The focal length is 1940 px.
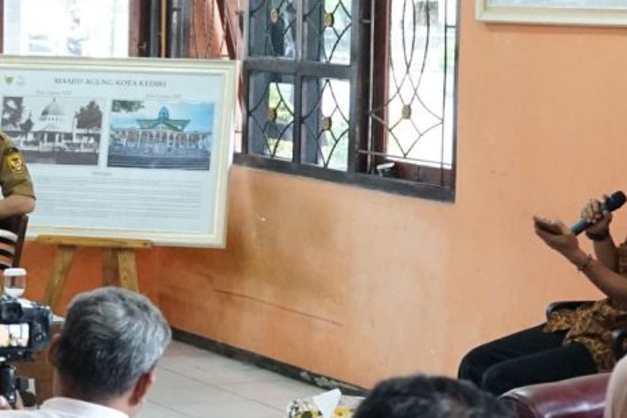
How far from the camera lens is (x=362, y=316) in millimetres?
7971

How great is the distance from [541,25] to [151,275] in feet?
9.92

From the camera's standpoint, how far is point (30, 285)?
9.02 meters

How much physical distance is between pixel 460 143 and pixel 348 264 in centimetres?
88

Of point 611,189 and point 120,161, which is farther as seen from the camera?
point 120,161

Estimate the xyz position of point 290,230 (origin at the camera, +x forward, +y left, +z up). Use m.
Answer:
(8.40, 0.10, -0.09)

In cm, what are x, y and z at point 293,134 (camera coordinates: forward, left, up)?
(842, 9, 32)

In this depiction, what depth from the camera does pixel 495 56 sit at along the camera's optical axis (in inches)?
284

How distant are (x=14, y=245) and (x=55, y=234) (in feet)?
2.62

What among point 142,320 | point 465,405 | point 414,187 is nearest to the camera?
point 465,405

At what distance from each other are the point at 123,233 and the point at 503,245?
6.24 feet

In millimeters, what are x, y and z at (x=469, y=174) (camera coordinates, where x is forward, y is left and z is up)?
(7356, -585, 127)

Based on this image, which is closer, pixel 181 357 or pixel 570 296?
pixel 570 296

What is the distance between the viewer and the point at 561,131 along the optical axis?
22.7ft

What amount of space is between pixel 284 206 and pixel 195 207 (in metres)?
0.40

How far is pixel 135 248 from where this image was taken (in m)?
8.38

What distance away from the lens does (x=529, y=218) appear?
7.02 m

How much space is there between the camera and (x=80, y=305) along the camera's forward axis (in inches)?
134

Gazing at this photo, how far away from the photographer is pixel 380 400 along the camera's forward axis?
2.00 m

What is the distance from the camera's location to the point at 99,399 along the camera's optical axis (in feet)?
11.1

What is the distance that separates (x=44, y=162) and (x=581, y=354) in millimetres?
3161

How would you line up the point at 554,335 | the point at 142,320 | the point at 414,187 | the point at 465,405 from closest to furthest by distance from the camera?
the point at 465,405, the point at 142,320, the point at 554,335, the point at 414,187

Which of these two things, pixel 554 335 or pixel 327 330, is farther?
pixel 327 330
